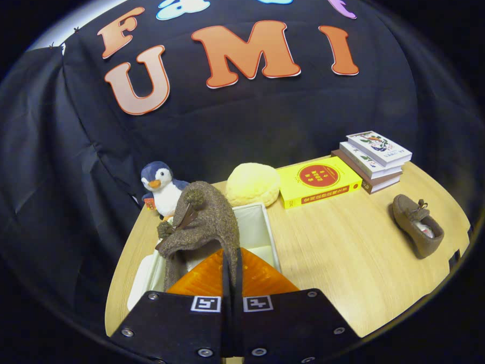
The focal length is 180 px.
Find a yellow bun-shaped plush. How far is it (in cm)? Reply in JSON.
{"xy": [253, 183], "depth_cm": 45.4}
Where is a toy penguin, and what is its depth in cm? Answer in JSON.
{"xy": [164, 186], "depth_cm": 51.0}
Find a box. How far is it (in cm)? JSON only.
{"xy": [251, 213], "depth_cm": 31.3}
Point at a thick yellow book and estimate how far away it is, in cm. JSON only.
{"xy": [320, 179], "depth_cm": 50.3}
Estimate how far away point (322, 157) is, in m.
0.698
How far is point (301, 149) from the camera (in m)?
0.710
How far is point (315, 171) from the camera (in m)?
0.545
